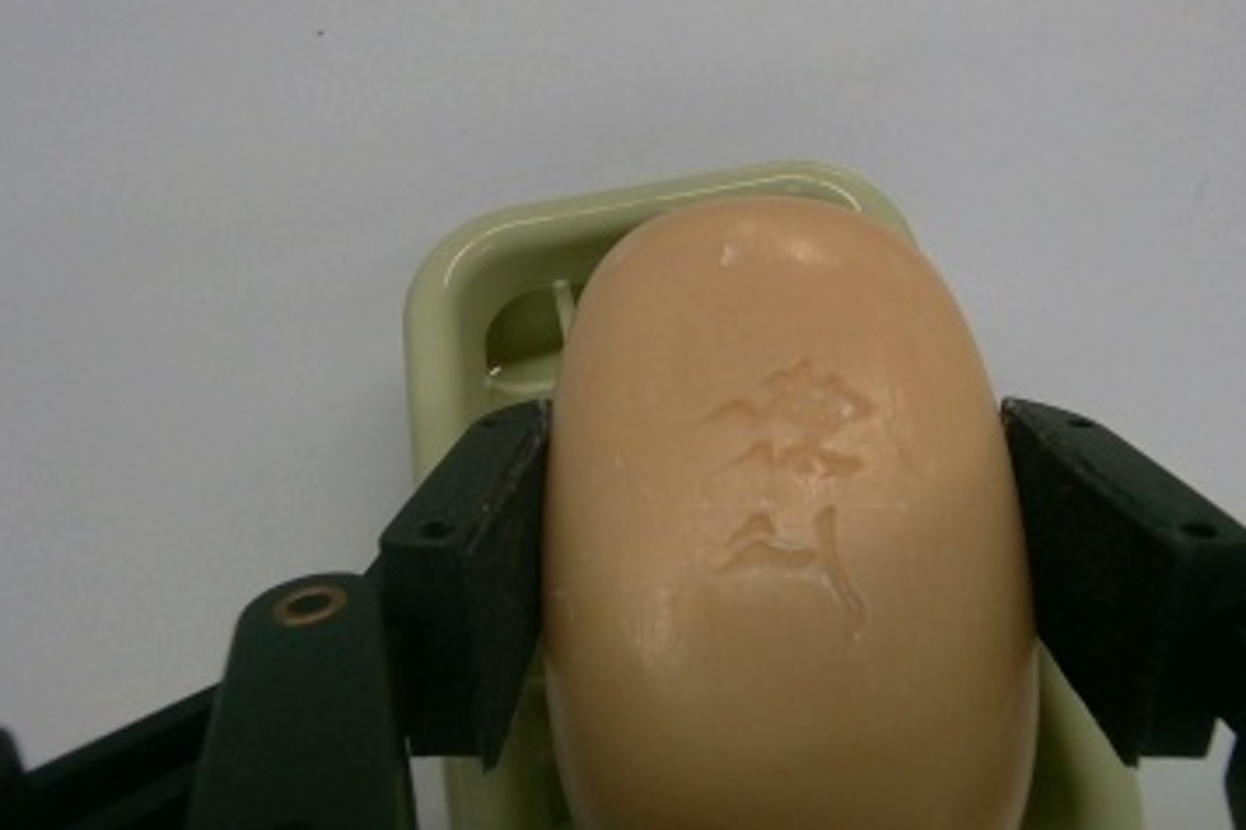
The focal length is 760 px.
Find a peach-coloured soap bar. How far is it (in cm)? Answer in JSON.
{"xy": [792, 639], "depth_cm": 7.2}
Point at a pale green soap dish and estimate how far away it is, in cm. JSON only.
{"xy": [498, 285], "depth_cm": 12.8}
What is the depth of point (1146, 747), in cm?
7.1
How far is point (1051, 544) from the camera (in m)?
0.08
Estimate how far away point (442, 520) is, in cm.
6.9
